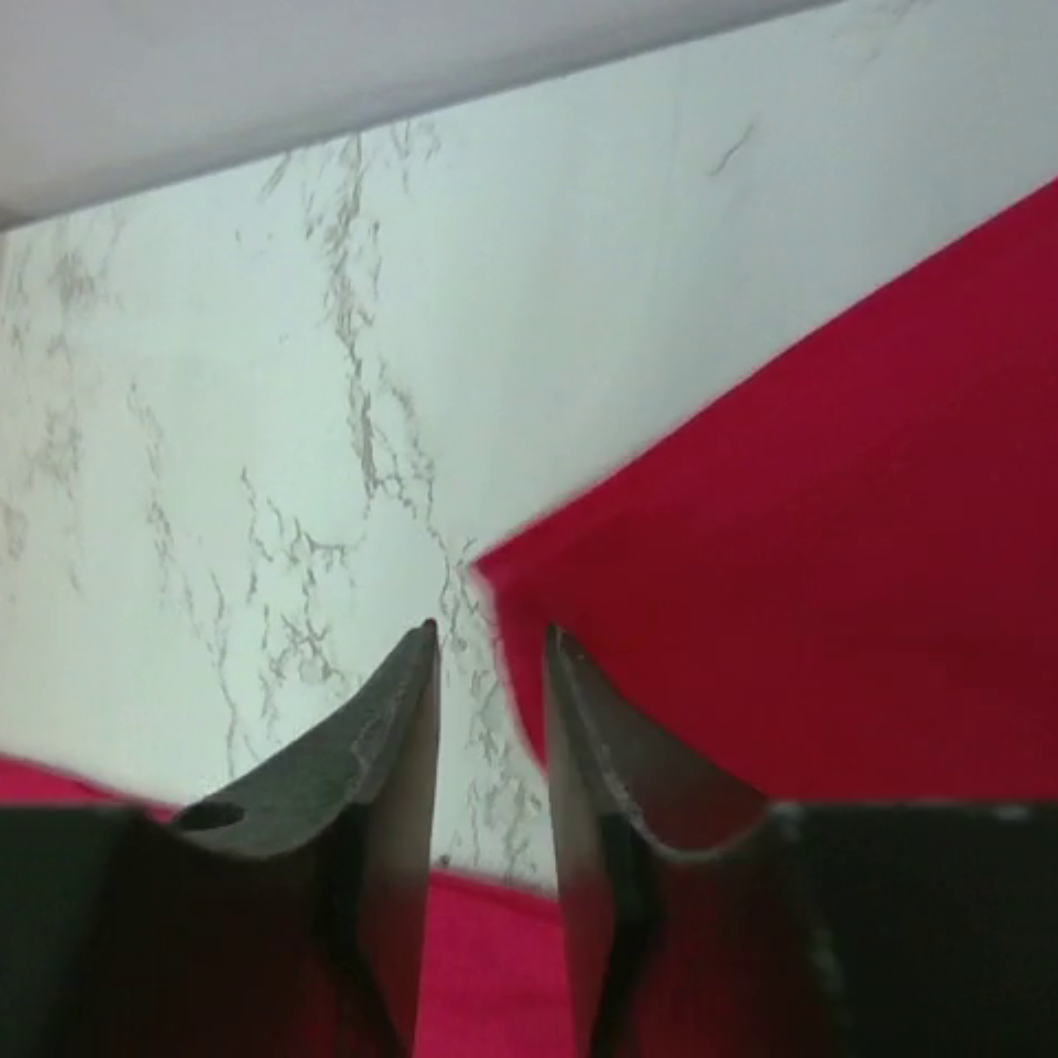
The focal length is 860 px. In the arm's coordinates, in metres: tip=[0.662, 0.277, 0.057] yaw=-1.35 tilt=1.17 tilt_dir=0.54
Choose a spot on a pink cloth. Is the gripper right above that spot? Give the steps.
Pink cloth: at (492, 975)
Spot straight below the gripper: (589, 659)
Offset right in the picture ≈ -0.027 m
Offset up in the picture ≈ -0.065 m
Picture right, in the arm's axes = (cos(yaw), sin(yaw)) = (cos(-1.35), sin(-1.35)) = (0.219, -0.976)
Picture up, in the arm's axes = (-sin(yaw), cos(yaw)) = (0.976, 0.219)
Move = offset right * picture right + offset up * picture up = -0.027 * (0.219, -0.976) + (-0.065) * (0.976, 0.219) = (-0.069, 0.012) m
Goal = tip + move = (0.662, 0.277) + (-0.069, 0.012) = (0.593, 0.289) m
Length of the move = sqrt((-0.069)^2 + 0.012^2) = 0.070 m
Lined up (within 0.02 m)? 0.070 >= 0.02, so no
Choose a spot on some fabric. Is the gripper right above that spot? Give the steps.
Fabric: at (909, 571)
Spot straight below the gripper: (589, 659)
Offset right in the picture ≈ 0.066 m
Offset up in the picture ≈ 0.008 m
Picture right, in the arm's axes = (cos(yaw), sin(yaw)) = (cos(-1.35), sin(-1.35)) = (0.219, -0.976)
Picture up, in the arm's axes = (-sin(yaw), cos(yaw)) = (0.976, 0.219)
Move = offset right * picture right + offset up * picture up = 0.066 * (0.219, -0.976) + 0.008 * (0.976, 0.219) = (0.022, -0.063) m
Goal = tip + move = (0.662, 0.277) + (0.022, -0.063) = (0.684, 0.214) m
Length of the move = sqrt(0.022^2 + (-0.063)^2) = 0.067 m
Lined up (within 0.02 m)? 0.067 >= 0.02, so no
